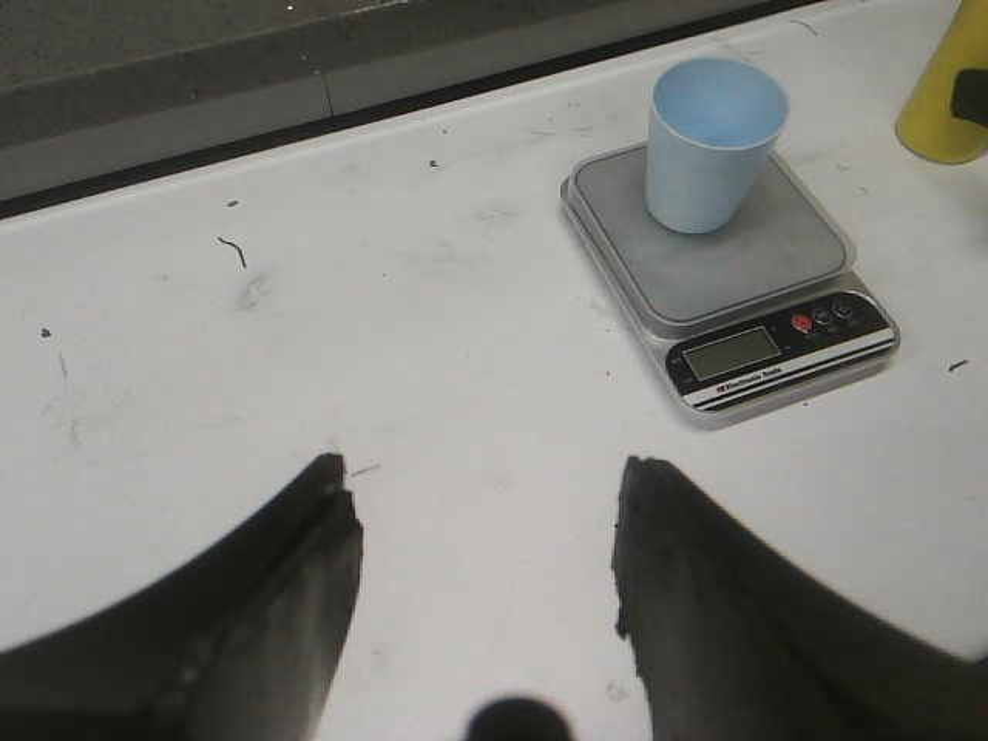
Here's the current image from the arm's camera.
**Question:** Could a parallel gripper set to 0.05 m close around the pale blue cup? Write 1 for yes and 0 for no.
**Answer:** 0

**Question:** Which is nearer to the camera, would you say: the yellow bottle or the scale? Use a full sentence.
**Answer:** The yellow bottle and the scale differ in depth, and the closer of them is the scale.

